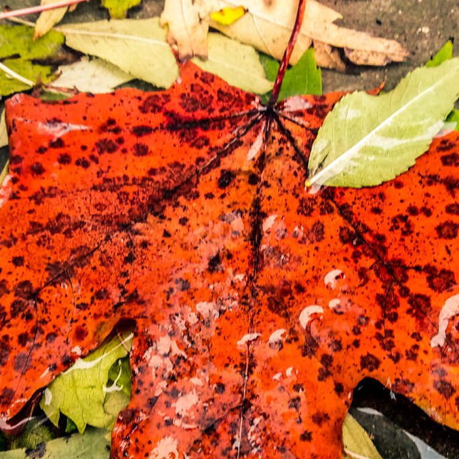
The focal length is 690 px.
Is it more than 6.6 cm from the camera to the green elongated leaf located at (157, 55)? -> Yes
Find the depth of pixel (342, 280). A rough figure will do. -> It's roughly 10 cm from the lens.
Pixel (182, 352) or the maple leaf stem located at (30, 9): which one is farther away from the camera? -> The maple leaf stem located at (30, 9), I'd say.
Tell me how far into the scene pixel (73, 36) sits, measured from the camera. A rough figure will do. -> That's 13 cm.
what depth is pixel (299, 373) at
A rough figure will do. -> Approximately 10 cm.
